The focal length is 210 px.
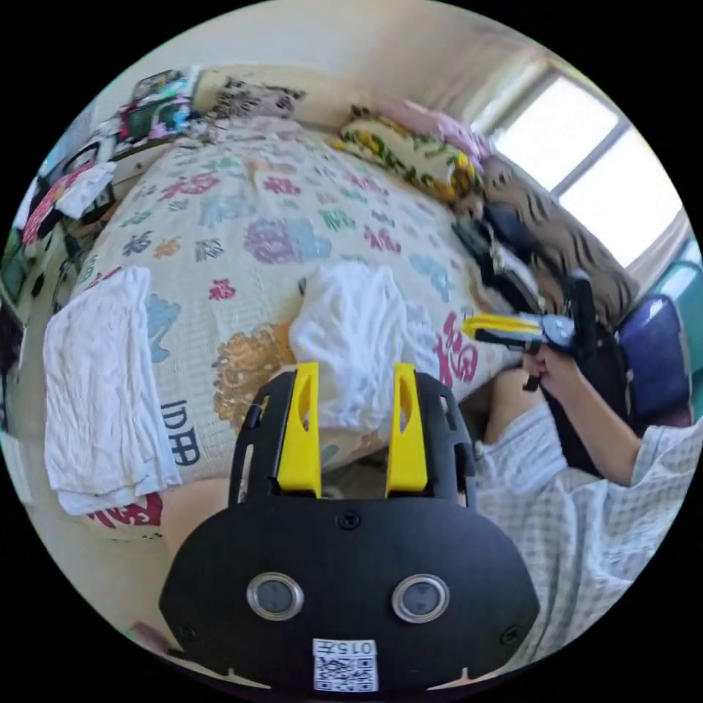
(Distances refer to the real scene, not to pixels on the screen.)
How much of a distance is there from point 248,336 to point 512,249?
1159mm

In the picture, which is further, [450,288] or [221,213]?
[450,288]

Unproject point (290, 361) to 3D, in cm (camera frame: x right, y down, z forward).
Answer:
(-10.9, 0.5, 33.1)

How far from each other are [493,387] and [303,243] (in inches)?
27.69

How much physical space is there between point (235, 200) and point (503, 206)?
1.452 m

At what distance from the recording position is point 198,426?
0.787 ft

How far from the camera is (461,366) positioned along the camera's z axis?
0.490 metres

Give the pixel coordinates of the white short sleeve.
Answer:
(352, 340)

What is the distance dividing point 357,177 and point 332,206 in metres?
0.443

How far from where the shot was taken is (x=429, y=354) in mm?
446

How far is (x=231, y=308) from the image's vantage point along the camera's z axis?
12.82 inches

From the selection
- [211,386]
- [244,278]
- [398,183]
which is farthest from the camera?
[398,183]

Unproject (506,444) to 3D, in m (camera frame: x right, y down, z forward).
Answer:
(0.348, 0.198, 0.376)

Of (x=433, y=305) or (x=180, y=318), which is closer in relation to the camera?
(x=180, y=318)

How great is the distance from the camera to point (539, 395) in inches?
17.34

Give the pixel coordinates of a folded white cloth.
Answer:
[99, 389]

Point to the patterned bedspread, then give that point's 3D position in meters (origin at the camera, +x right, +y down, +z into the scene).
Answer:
(241,220), at (-0.298, -0.359, 0.412)

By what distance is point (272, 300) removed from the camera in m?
0.362

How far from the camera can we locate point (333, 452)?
0.311 metres

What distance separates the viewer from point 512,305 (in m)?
0.670
